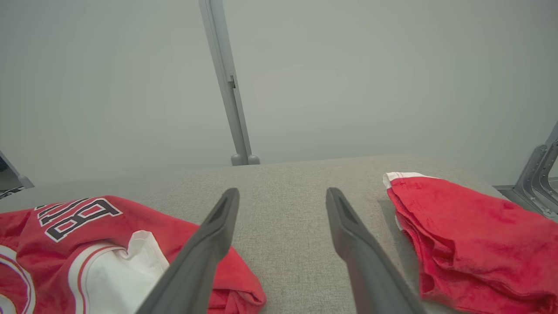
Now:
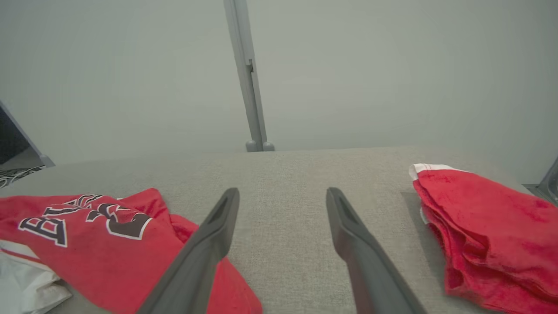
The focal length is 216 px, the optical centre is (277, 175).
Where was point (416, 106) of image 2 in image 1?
[392, 116]
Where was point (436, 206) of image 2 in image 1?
[408, 213]
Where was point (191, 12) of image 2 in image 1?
[172, 32]
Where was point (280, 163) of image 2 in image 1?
[262, 176]
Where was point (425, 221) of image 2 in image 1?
[400, 228]
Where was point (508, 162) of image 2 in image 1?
[483, 166]
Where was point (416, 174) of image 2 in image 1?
[390, 182]
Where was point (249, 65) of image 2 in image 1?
[231, 81]
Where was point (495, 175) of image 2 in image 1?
[466, 180]
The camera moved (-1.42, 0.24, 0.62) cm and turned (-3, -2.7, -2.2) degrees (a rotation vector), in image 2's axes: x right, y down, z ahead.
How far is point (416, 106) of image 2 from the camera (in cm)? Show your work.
Same point in image 1: (392, 116)
Lens distortion: small
Corrected for the turn = (392, 116) rotated by (3, 2.7, 2.2) degrees = (410, 107)
Parallax in x = 410 − 416 = -6 px, too small to triangulate
Depth by eye ≈ 61.9 cm
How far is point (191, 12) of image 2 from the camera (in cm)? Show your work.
Same point in image 1: (172, 32)
Lens distortion: small
Corrected for the turn = (172, 32) rotated by (3, 2.7, 2.2) degrees = (187, 15)
Parallax in x = 187 − 191 = -4 px, too small to triangulate
Depth by eye ≈ 57.3 cm
